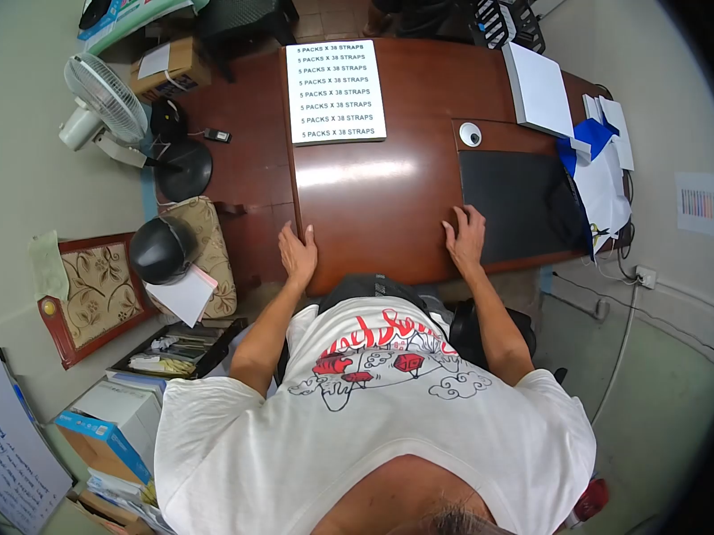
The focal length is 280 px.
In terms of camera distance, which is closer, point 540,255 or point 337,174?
point 337,174

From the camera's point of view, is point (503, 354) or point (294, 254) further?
point (294, 254)

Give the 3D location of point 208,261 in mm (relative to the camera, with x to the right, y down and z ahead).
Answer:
(-562, -22, 931)

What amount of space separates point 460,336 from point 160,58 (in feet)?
6.387

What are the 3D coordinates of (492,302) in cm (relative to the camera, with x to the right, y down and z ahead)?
(28.1, 7.3, 51.2)

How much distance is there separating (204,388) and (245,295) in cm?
118.5

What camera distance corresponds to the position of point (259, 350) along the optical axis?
426 mm

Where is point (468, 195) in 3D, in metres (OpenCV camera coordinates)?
(0.303, -0.187, 0.672)

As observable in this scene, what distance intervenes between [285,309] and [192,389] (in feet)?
0.891

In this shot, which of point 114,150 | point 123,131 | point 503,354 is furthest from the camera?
point 114,150

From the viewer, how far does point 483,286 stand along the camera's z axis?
0.548 metres

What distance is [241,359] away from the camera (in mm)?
400

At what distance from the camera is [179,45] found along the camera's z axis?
3.514 ft

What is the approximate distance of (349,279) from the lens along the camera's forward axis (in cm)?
56.4

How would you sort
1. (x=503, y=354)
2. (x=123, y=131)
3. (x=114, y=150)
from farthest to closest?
(x=114, y=150), (x=123, y=131), (x=503, y=354)

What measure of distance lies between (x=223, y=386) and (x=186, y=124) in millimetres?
1522

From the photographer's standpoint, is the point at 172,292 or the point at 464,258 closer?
the point at 464,258

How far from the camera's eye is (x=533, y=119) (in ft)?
1.870

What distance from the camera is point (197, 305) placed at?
0.940m

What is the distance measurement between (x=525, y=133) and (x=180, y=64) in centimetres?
217.6

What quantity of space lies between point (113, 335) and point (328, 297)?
0.954m

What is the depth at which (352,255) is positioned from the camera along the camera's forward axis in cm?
65.6

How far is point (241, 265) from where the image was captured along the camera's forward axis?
1.409 metres
